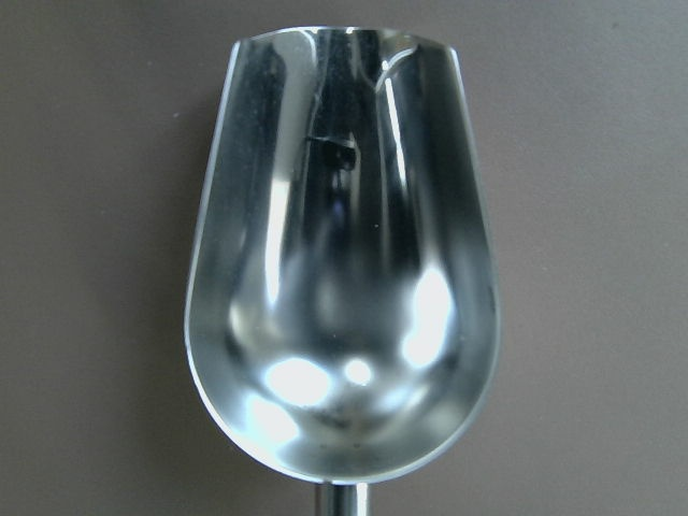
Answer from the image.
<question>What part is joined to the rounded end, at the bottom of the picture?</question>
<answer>Handle</answer>
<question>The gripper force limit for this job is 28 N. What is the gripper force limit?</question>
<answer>The gripper force limit is 28 N.</answer>
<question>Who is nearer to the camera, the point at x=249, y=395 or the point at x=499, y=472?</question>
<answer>The point at x=249, y=395 is closer.</answer>
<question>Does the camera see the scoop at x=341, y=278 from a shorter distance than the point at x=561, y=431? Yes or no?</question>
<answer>Yes</answer>
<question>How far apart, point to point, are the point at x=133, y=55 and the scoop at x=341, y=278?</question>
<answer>approx 11.1 cm</answer>
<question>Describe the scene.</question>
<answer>A shiny metal scoop is seen against a plain grey-brown surface, with its open end toward the top of the picture. Bright reflections show on its curved inside, and a short piece of its handle is visible at the bottom edge.</answer>
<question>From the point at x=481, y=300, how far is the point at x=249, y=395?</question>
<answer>Approximately 7.9 cm.</answer>
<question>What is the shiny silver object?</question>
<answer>It is a metal scoop.</answer>
